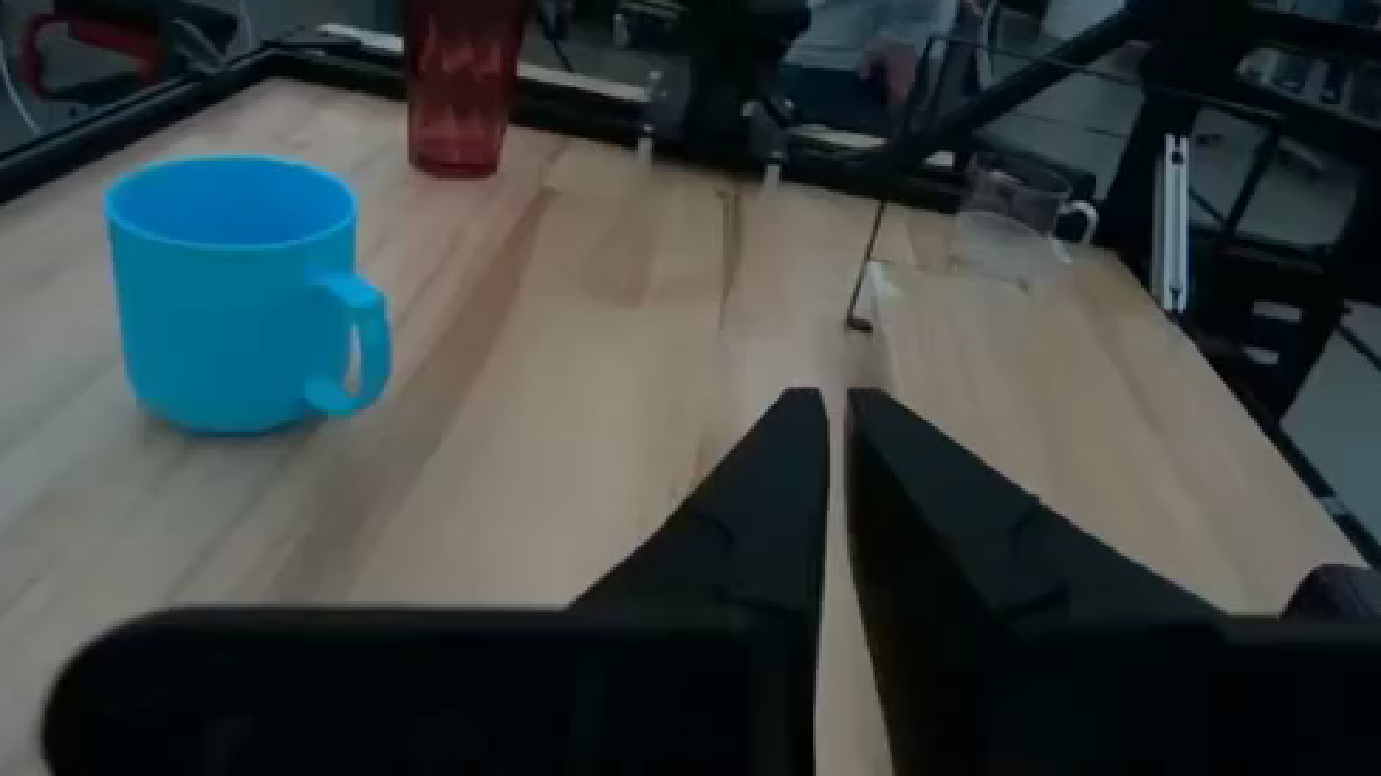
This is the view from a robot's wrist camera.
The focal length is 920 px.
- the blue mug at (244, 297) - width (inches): 3.4
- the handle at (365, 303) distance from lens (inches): 13.6
